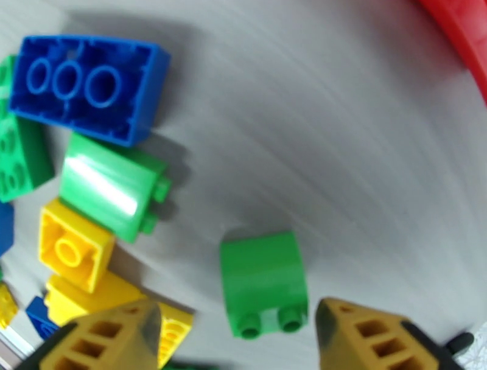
Prompt: If the photo is rotated 180 degrees, on which side of the yellow brick at (75, 247) does the green brick at (262, 274) appear, left or right?
(A) left
(B) right
Response: A

Prompt: If paper is unrolled rightward across the image from beyond both, which of the green brick at (262, 274) or the yellow brick at (75, 247) vanishes under it first?
(A) the green brick
(B) the yellow brick
Response: B

